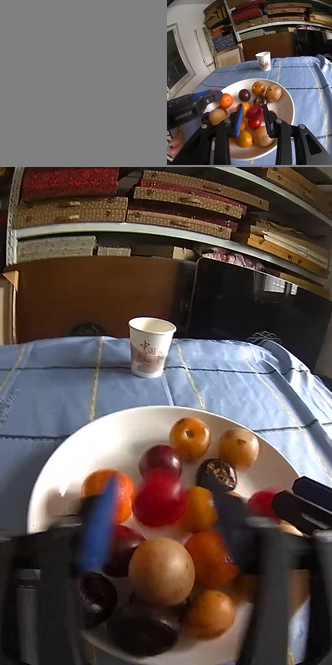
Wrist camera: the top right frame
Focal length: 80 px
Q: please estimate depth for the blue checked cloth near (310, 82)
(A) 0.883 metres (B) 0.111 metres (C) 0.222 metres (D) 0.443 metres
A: C
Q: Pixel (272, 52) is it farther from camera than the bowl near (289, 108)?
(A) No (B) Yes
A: B
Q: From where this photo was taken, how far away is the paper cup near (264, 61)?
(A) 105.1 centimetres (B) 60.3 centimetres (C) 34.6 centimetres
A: C
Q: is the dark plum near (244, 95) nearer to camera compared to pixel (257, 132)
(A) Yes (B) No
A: B
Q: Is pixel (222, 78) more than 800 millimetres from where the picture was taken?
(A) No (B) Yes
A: A
